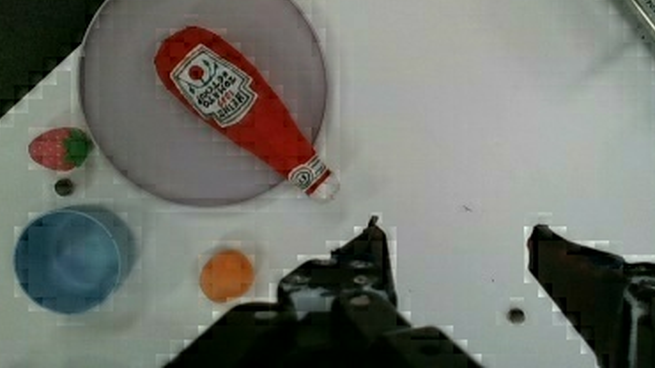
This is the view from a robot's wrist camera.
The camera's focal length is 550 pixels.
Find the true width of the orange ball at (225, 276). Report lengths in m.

0.051 m

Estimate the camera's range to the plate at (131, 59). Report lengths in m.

0.530 m

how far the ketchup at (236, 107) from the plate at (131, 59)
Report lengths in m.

0.128 m

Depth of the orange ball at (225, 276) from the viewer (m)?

0.522 m

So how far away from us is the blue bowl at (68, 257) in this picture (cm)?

53.3 cm

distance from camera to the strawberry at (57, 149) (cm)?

50.9 cm

